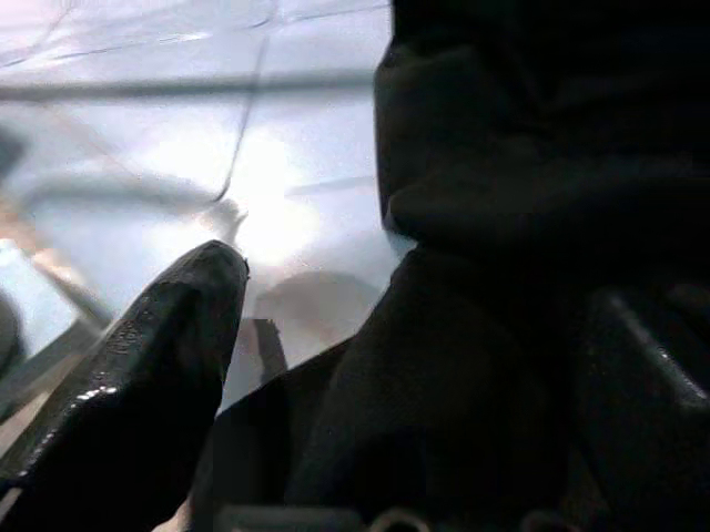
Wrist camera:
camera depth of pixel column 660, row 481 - 6 centimetres.
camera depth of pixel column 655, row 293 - 8 centimetres.
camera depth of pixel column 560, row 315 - 9 centimetres.
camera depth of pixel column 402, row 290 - 9 centimetres.
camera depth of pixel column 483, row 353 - 9 centimetres.
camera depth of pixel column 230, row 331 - 8 centimetres.
